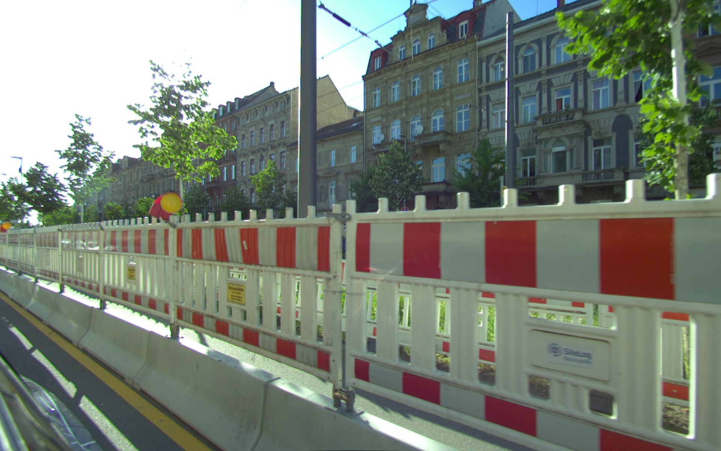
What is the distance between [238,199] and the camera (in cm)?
4401

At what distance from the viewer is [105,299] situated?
8.54 m

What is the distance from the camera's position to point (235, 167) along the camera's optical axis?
54.1 metres

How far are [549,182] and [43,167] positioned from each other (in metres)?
32.6

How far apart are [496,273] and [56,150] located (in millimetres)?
18580

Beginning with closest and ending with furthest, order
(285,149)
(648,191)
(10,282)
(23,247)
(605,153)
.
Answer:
1. (23,247)
2. (10,282)
3. (648,191)
4. (605,153)
5. (285,149)

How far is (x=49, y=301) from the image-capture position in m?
6.55

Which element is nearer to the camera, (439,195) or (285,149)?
(439,195)

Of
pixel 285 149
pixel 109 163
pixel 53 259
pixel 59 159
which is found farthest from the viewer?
pixel 285 149

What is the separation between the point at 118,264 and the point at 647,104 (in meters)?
5.76

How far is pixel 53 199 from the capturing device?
2348 centimetres

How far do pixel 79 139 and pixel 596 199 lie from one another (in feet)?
94.2

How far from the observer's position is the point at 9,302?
8412mm

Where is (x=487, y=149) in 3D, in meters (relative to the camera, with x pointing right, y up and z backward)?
(8.67, 4.77, -24.49)

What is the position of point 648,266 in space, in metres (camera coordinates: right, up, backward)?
(0.90, -0.13, -1.15)

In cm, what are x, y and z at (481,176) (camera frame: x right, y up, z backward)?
(897, 327, -2648)

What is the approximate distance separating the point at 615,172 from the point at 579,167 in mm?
2007

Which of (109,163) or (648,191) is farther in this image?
(648,191)

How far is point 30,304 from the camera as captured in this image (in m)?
7.26

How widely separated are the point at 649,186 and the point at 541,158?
20.3 feet

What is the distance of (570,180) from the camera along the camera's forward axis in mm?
24360

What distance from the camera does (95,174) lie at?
16.6 meters

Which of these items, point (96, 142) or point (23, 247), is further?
point (96, 142)
